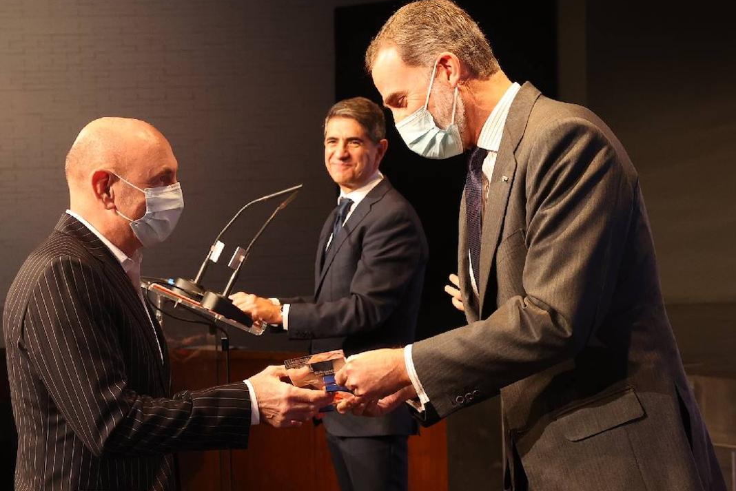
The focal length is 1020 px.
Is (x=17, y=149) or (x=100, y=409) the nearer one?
(x=100, y=409)

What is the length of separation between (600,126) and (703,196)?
205 inches

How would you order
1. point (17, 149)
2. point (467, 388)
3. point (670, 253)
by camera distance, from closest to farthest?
1. point (467, 388)
2. point (670, 253)
3. point (17, 149)

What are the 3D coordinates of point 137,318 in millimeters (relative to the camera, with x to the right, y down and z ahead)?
(-425, 135, 1866)

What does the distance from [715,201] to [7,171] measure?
5.82 m

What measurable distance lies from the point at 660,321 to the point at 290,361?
2.47ft

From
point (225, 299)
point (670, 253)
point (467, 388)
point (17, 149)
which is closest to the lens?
point (467, 388)

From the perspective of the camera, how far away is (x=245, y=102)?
9.13 meters

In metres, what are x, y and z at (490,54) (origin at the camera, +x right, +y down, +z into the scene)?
(0.23, -0.35, 1.89)

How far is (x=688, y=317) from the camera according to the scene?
6247mm

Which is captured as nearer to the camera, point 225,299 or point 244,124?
point 225,299

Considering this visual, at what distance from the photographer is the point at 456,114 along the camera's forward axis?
6.18 feet

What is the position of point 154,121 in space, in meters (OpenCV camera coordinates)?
(-1.91, -1.10, 9.03)

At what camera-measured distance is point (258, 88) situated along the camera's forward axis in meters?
9.11

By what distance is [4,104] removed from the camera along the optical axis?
8774 millimetres

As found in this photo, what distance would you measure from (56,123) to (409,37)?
7541 mm

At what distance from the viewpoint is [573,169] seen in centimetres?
159

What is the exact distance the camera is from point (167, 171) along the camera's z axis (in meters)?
2.04

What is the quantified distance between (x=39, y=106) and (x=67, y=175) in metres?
7.29

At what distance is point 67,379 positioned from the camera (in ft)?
5.54

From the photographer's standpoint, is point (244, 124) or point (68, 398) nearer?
point (68, 398)

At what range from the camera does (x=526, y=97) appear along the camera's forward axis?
1.77 meters

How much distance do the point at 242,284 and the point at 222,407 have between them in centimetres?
704
